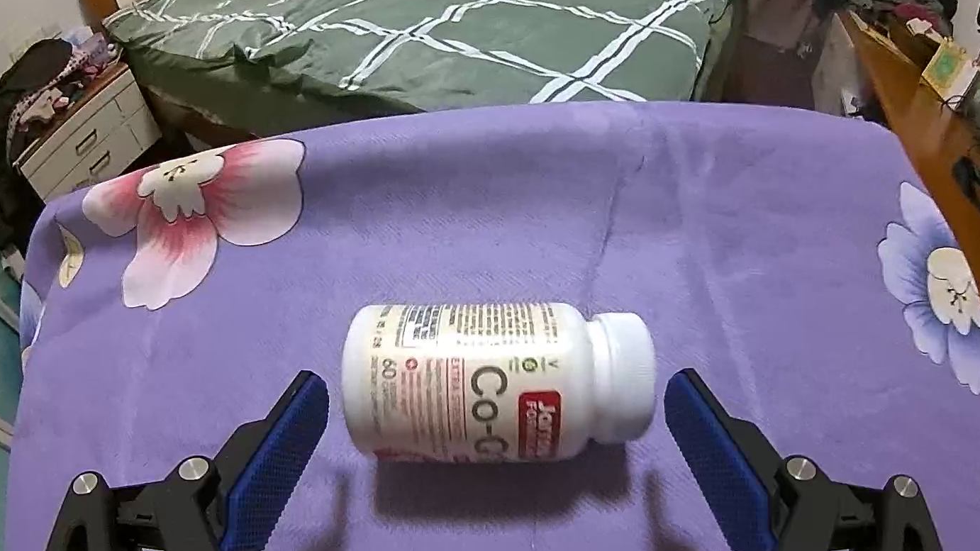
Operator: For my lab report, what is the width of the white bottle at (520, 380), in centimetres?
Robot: 4.3 centimetres
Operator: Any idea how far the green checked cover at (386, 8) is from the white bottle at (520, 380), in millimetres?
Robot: 943 millimetres
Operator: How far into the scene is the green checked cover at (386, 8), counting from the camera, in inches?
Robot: 32.1 inches
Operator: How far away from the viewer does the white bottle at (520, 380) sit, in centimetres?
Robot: 10.4 centimetres
